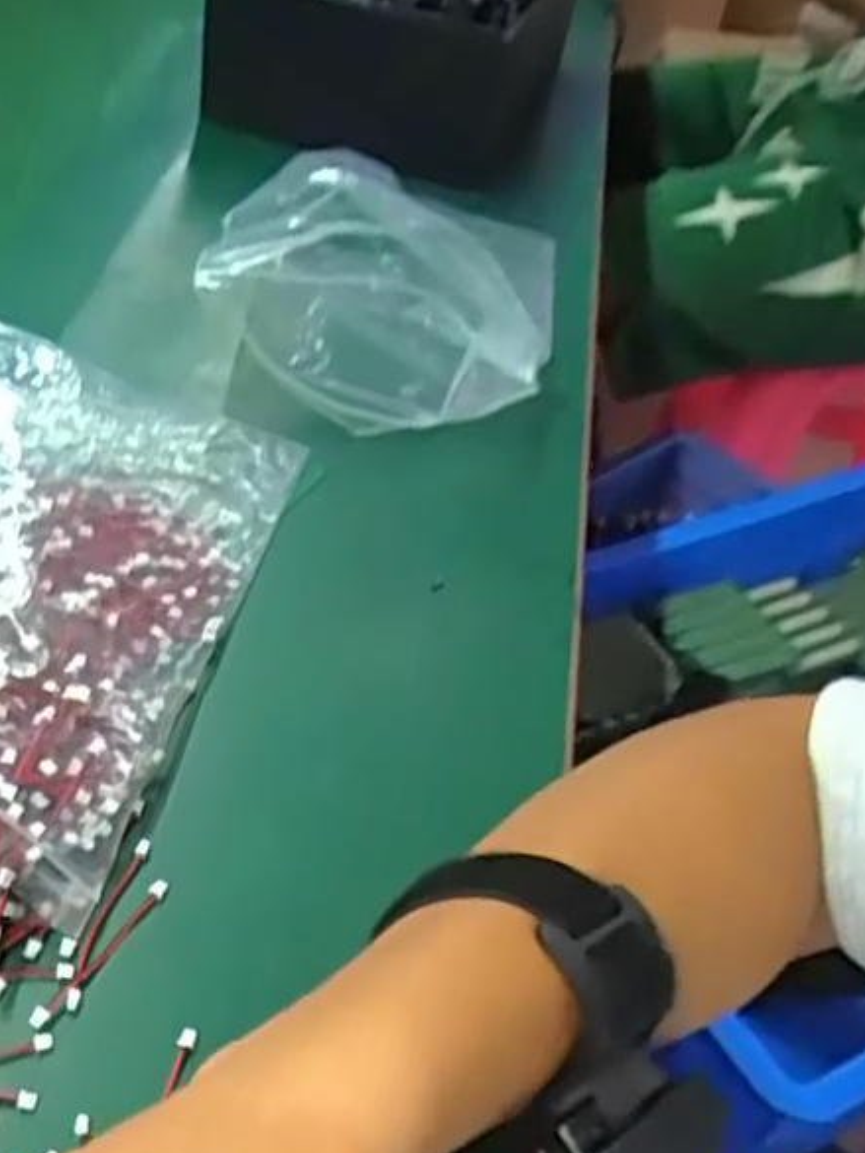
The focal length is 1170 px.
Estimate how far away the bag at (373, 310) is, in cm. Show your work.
Edges: (194, 287), (553, 287)
Real size ≈ 15.8 cm
Size in the image = 553 - 194 = 359 px
Depth = focal length · real size / size in the image = 1170 · 15.8 / 359 = 51.5 cm
